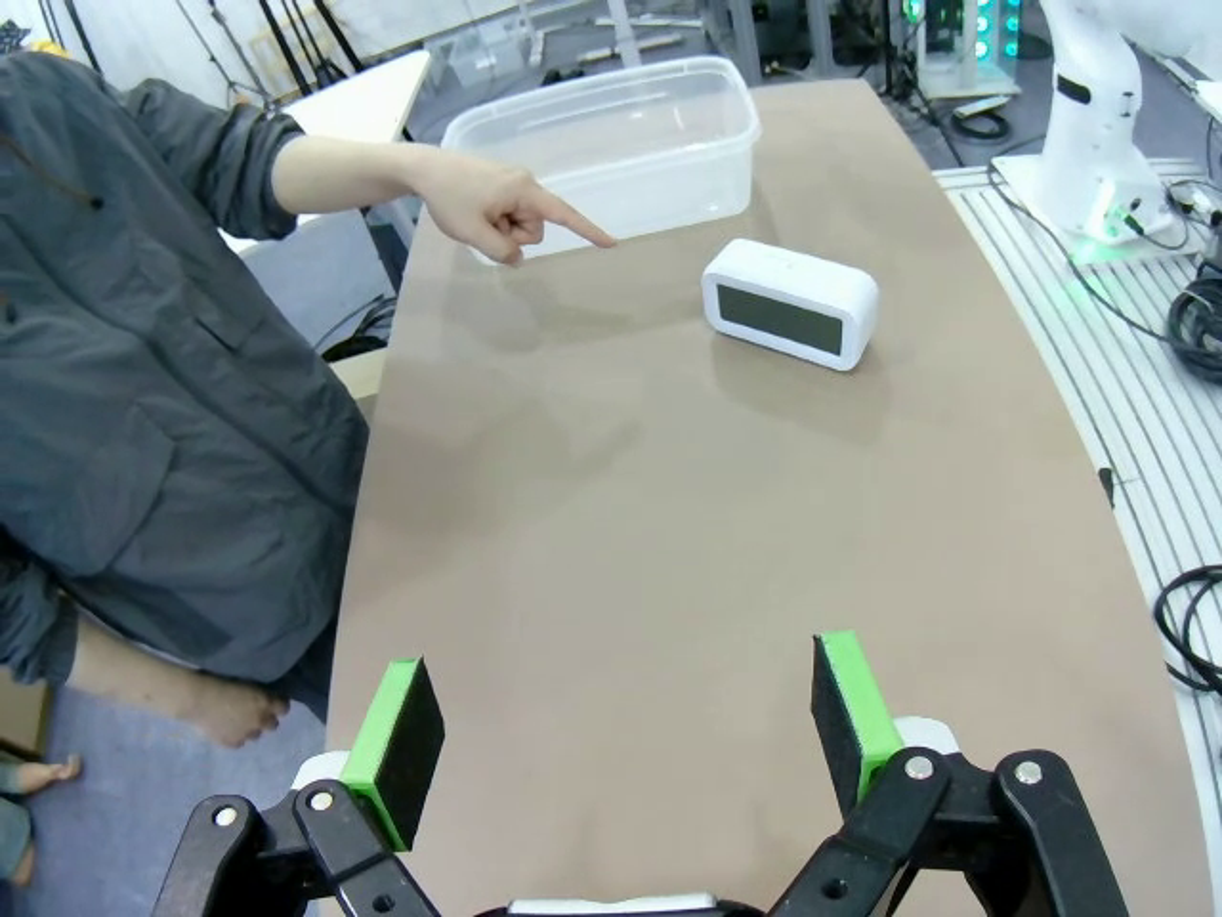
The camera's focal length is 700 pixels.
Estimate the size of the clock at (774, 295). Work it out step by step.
True size: about 14.1 cm
Edges: (703, 273), (872, 327)
Size in the image = sqrt((872 - 703)^2 + (327 - 273)^2) = 177 px
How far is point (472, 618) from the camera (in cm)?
49.4
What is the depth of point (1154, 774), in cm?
31.5
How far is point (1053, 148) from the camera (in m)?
0.69
